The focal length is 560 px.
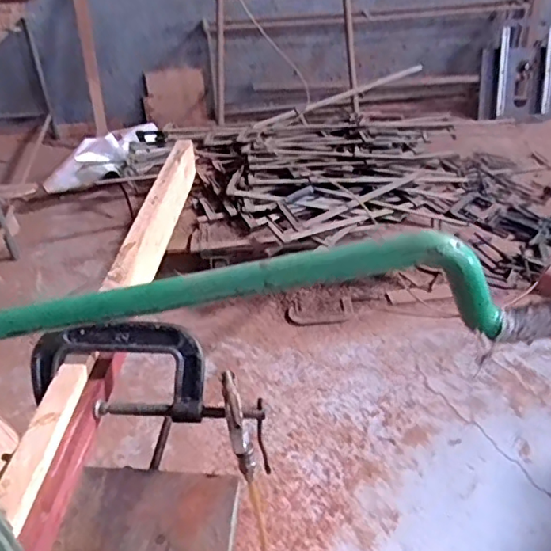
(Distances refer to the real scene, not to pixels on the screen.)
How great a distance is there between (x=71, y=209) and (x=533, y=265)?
1.952 meters

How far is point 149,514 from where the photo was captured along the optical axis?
0.561 m

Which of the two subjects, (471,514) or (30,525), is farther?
(471,514)

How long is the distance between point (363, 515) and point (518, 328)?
3.962 ft

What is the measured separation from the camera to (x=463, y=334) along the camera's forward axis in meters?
1.829

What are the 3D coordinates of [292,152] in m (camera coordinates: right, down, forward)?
(0.066, -0.474, 2.143)

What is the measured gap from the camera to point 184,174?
98.3 centimetres

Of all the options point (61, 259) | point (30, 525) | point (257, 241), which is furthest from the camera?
point (61, 259)

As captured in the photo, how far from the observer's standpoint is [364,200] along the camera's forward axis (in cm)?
201.6

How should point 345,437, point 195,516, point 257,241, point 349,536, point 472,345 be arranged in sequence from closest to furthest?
point 195,516 → point 349,536 → point 345,437 → point 472,345 → point 257,241

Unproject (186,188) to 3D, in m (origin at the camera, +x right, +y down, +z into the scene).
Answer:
(-0.159, -0.156, 0.993)

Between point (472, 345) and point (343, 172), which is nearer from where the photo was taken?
point (472, 345)

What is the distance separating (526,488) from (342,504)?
48.0cm

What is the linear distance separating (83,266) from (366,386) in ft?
4.025

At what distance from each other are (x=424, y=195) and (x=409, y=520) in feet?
4.088

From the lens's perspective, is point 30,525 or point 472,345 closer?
point 30,525

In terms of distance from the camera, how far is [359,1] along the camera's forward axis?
8.669 ft

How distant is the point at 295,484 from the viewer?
1483 mm

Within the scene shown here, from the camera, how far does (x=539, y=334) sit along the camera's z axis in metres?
0.355

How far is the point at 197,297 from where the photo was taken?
14.21 inches

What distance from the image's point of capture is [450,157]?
246.6 cm

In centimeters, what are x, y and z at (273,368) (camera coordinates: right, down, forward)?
(-0.6, 29.7, 177.6)

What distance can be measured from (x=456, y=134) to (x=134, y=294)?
245.6 centimetres
